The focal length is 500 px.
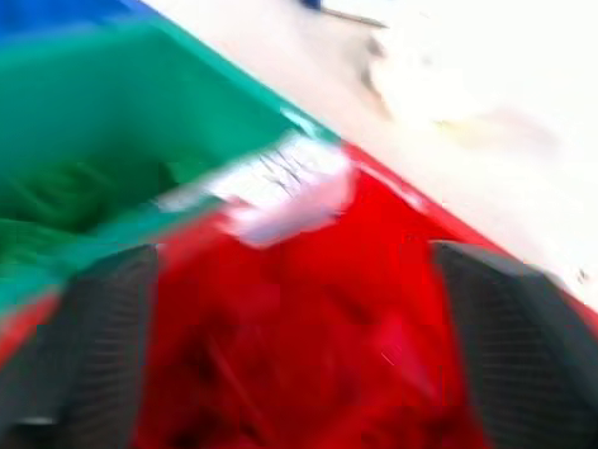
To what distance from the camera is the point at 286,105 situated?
8.45 inches

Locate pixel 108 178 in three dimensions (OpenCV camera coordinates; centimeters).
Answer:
(-9.3, -2.3, 24.0)

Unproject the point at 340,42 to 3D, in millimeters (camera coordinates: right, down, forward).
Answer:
(38, -169, 465)

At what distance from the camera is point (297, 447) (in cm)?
14.7

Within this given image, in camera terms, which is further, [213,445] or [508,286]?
[213,445]

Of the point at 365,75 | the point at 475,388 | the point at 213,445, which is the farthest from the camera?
the point at 365,75

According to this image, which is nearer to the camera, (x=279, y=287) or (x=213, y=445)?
(x=213, y=445)

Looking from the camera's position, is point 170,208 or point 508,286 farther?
point 170,208

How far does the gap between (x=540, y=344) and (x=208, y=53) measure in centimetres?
20.6

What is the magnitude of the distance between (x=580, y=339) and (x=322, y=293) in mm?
131

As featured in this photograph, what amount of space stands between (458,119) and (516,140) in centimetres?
5.2

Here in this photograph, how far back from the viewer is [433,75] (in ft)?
1.20

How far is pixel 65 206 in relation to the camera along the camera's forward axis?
0.22 metres

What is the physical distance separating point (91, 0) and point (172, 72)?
90 mm

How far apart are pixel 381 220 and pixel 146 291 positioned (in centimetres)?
11.7

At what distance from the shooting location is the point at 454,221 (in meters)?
0.18

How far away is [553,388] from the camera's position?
6.4cm

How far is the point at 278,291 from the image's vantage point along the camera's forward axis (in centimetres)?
18.5

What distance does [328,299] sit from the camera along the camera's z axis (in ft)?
0.62

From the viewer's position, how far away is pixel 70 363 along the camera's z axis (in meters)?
0.06

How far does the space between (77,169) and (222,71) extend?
8.2cm

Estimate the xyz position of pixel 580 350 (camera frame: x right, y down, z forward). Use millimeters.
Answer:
(35, 16, 64)

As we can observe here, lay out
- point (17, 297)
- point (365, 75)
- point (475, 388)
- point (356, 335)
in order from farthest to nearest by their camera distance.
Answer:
1. point (365, 75)
2. point (356, 335)
3. point (17, 297)
4. point (475, 388)
